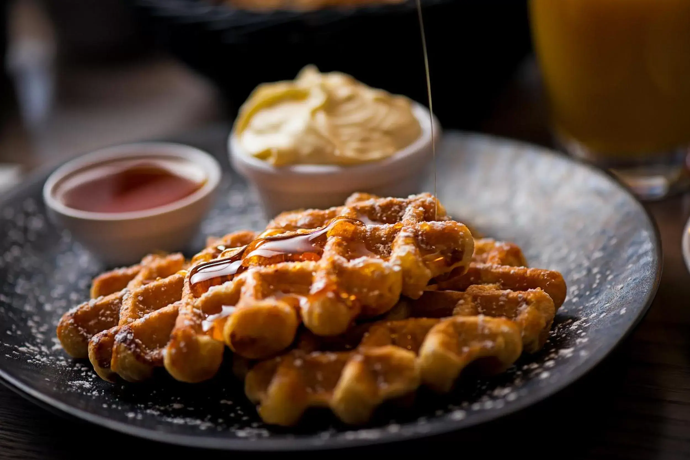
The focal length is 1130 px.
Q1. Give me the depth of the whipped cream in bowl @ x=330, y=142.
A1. Roughly 43.2 cm

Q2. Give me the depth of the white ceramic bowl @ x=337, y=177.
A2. Roughly 42.7 cm

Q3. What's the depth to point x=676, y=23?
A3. Roughly 44.5 cm

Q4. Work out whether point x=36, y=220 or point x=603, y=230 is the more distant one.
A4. Point x=36, y=220

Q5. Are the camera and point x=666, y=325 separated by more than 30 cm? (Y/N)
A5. Y

